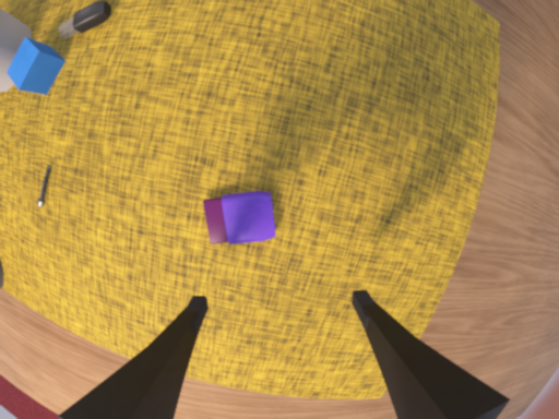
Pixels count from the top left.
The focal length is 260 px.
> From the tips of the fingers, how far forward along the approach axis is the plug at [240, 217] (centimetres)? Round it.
2 cm.
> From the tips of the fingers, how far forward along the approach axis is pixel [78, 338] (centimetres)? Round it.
3 cm.
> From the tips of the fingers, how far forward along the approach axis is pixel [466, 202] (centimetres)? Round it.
3 cm.
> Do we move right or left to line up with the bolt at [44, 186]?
Left.
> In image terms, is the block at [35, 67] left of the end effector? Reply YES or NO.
YES.
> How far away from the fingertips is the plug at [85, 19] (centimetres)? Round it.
21 cm.
